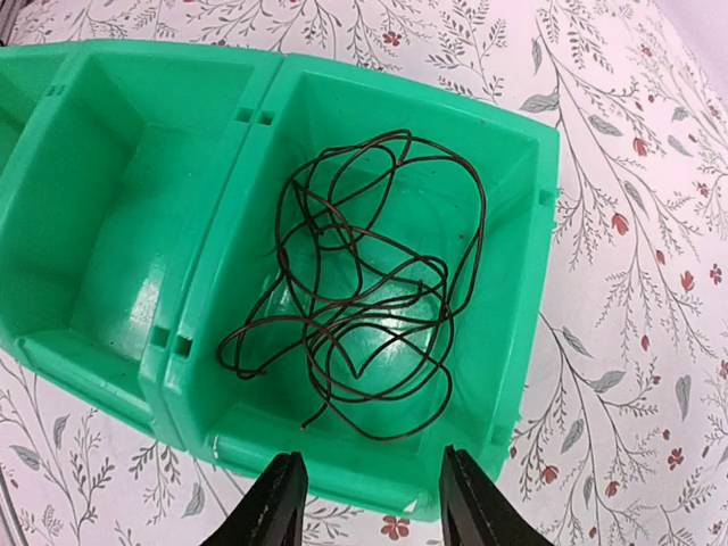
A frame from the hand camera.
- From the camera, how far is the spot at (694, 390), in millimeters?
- 198 millimeters
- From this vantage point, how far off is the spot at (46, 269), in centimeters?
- 16.2 centimeters
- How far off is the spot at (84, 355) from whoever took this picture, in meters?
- 0.166 meters
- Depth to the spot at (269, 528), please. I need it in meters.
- 0.066 meters
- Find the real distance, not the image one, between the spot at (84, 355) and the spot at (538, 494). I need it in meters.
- 0.265 meters
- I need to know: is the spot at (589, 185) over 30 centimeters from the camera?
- No
